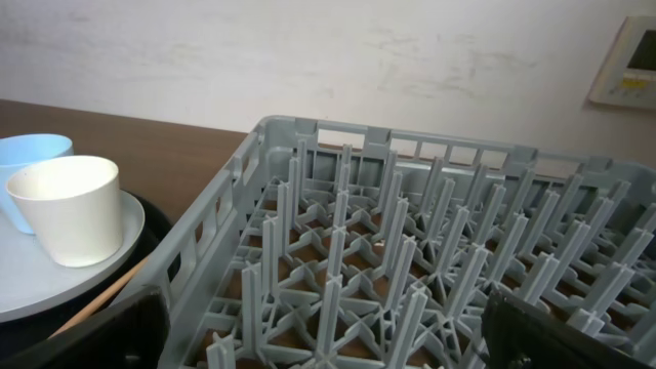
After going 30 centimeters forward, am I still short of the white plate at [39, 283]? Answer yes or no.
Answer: no
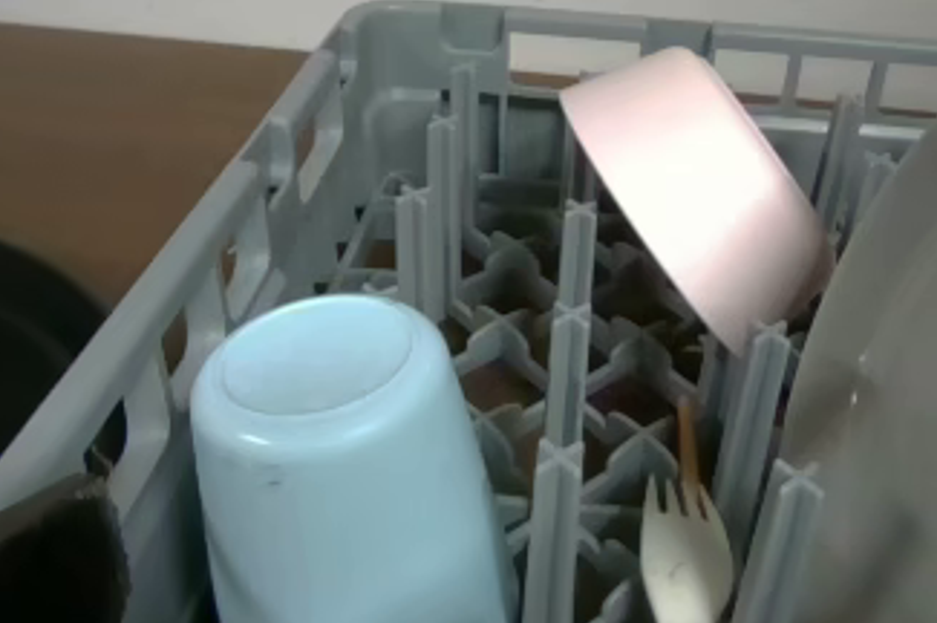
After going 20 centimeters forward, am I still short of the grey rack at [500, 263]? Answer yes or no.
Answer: yes
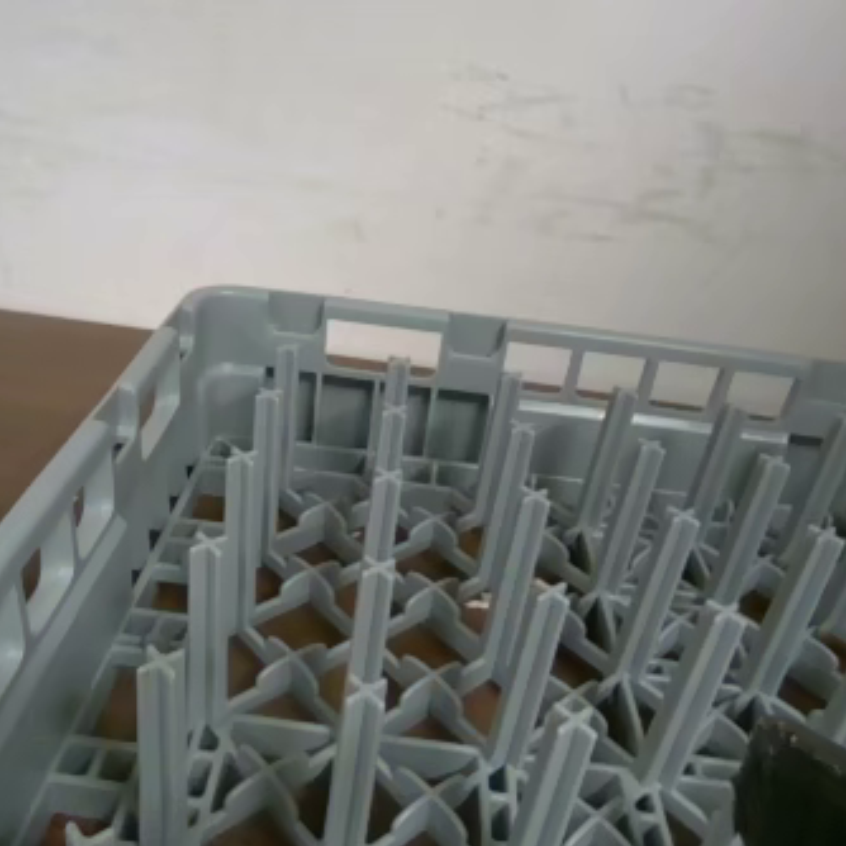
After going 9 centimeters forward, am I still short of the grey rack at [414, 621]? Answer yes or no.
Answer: yes
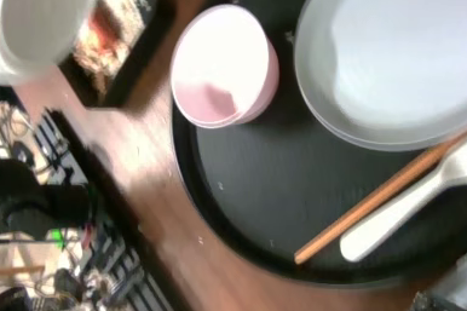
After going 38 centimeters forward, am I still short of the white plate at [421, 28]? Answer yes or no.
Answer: no
